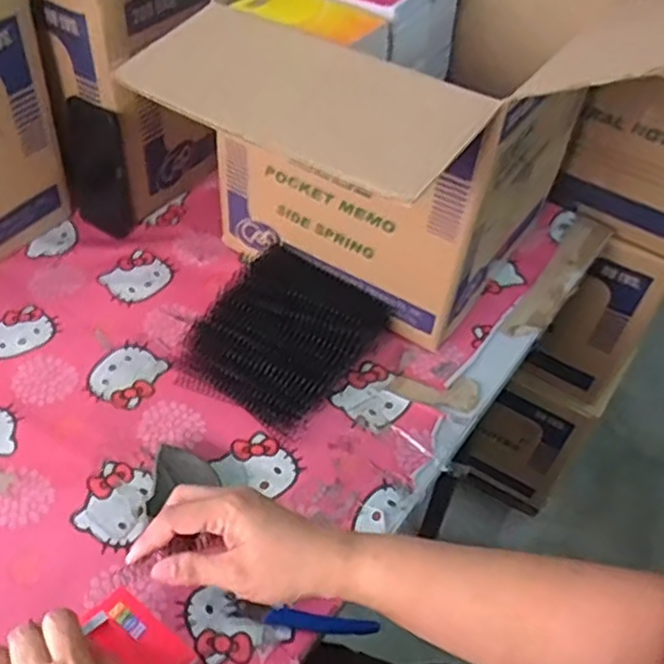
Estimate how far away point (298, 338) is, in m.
0.72
